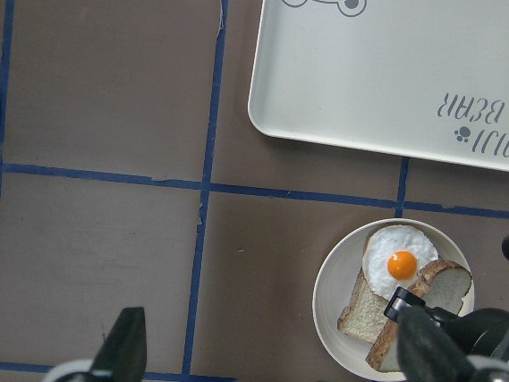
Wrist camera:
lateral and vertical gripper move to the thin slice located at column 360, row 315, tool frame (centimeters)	right 13.5 and down 15.6
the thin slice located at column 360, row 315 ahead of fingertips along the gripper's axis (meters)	0.325
